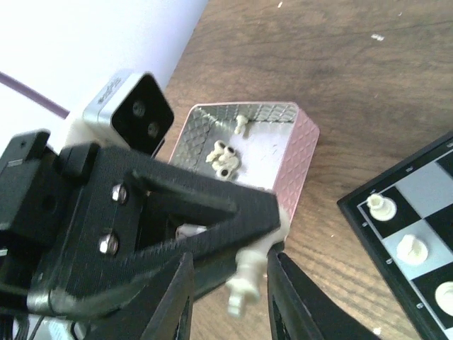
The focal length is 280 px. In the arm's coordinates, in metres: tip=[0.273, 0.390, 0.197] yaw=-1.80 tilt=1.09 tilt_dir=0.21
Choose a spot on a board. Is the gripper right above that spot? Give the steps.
Board: pixel (419, 183)
Spot straight below the gripper: (240, 272)
Error right in the image ≈ 0.055 m
Error up in the image ≈ 0.077 m
Image right, in the arm's axes = (cos(yaw), sin(yaw)) = (cos(-1.80), sin(-1.80)) = (-0.227, -0.974)
Image up, in the arm's axes = (-sin(yaw), cos(yaw)) = (0.974, -0.227)
Move = error right × image right + error up × image up = 0.055 × (-0.227, -0.974) + 0.077 × (0.974, -0.227) = (0.063, -0.071) m
Goal = tip + move = (0.273, 0.390) + (0.063, -0.071) = (0.336, 0.319) m
Distance to move = √(0.063² + (-0.071)²) = 0.095 m
Lined up (within 0.02 m)? 0.095 ≥ 0.02, so no
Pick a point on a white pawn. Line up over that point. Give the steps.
White pawn: pixel (383, 208)
Spot straight below the gripper: (240, 272)
Error right in the image ≈ 0.028 m
Error up in the image ≈ 0.060 m
Image right, in the arm's axes = (cos(yaw), sin(yaw)) = (cos(-1.80), sin(-1.80)) = (-0.227, -0.974)
Image up, in the arm's axes = (-sin(yaw), cos(yaw)) = (0.974, -0.227)
Move = error right × image right + error up × image up = 0.028 × (-0.227, -0.974) + 0.060 × (0.974, -0.227) = (0.052, -0.041) m
Goal = tip + move = (0.273, 0.390) + (0.052, -0.041) = (0.325, 0.349) m
Distance to move = √(0.052² + (-0.041)²) = 0.066 m
Lined up to begin with (within 0.02 m)? 0.066 ≥ 0.02, so no
